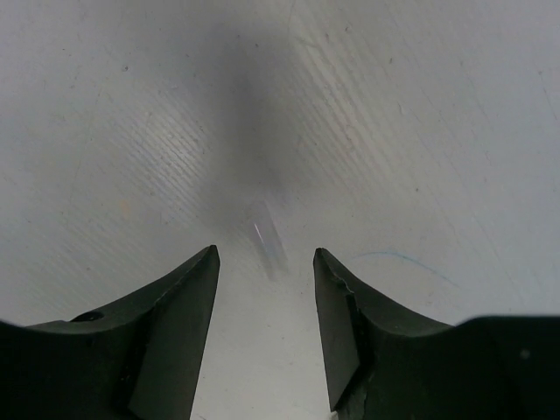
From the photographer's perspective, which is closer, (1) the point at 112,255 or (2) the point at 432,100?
(2) the point at 432,100

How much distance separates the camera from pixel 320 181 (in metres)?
0.178

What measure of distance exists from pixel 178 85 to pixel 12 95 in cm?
7.3

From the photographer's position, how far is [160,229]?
0.184 m

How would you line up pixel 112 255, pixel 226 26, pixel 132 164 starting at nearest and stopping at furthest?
pixel 226 26
pixel 132 164
pixel 112 255

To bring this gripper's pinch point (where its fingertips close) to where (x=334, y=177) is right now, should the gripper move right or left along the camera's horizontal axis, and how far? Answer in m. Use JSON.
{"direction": "right", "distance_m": 0.034}

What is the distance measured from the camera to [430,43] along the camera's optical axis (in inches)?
6.04

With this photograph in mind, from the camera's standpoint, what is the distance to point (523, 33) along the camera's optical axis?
0.154 m

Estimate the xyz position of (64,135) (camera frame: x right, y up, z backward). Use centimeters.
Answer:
(-10.2, 3.8, -16.0)

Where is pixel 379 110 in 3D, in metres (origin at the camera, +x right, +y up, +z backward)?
(0.048, 0.050, -0.165)

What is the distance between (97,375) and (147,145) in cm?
12.9

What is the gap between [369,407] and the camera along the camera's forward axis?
0.222 feet

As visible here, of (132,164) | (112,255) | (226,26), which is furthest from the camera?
(112,255)

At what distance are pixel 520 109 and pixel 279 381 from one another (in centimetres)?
21.9

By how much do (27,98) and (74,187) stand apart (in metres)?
0.044

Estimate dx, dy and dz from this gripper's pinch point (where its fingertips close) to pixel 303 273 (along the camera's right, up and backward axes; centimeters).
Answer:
(2.0, -1.8, -5.2)

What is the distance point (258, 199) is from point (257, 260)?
0.123 ft

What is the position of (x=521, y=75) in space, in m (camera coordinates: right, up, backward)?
(0.115, 0.067, -0.162)

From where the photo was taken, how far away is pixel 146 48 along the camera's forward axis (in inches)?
5.78

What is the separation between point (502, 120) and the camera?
17.1cm

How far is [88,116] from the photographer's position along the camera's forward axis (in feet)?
0.514

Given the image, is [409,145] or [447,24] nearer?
[447,24]

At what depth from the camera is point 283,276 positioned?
0.202m

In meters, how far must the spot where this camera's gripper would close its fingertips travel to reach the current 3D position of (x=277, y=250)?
0.044

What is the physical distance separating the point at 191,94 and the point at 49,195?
3.54 inches

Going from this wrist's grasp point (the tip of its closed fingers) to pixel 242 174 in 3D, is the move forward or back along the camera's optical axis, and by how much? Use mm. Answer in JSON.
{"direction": "forward", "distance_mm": 24}
